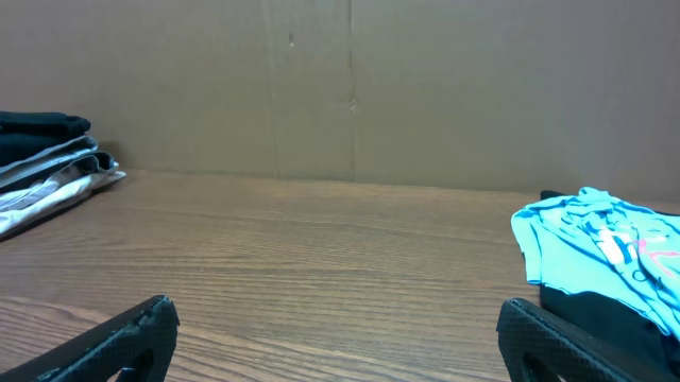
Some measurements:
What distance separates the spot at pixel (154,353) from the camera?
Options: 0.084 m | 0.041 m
0.084 m
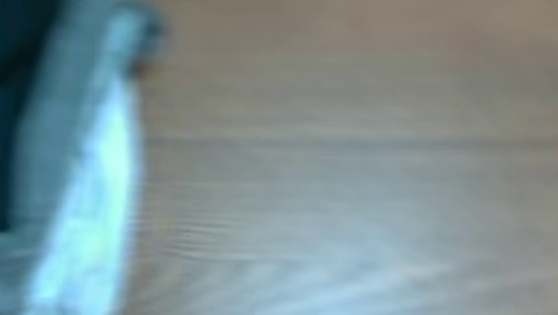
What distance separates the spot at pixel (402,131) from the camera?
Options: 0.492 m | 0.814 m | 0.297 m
0.492 m
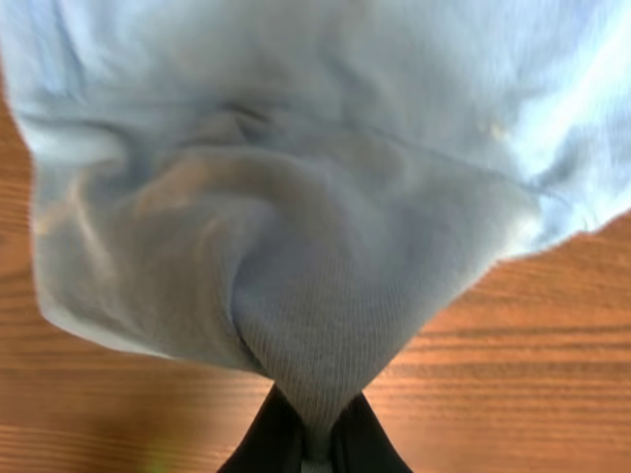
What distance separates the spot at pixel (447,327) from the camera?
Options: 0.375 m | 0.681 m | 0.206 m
0.206 m
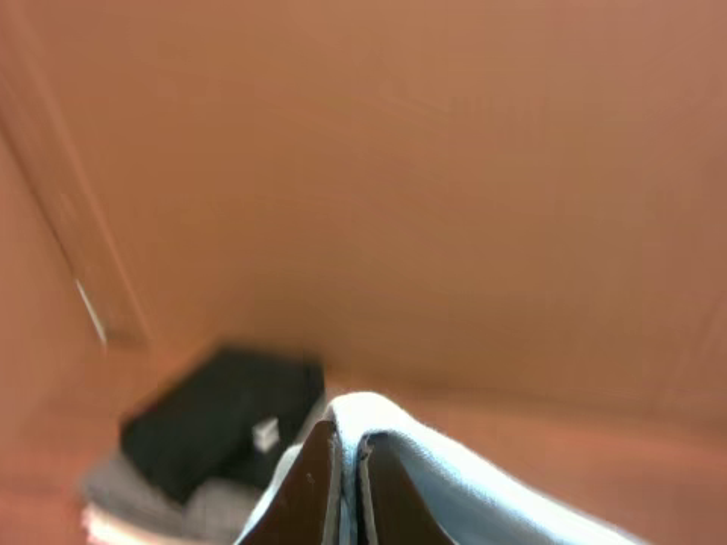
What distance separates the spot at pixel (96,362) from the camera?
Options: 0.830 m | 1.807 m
0.830 m
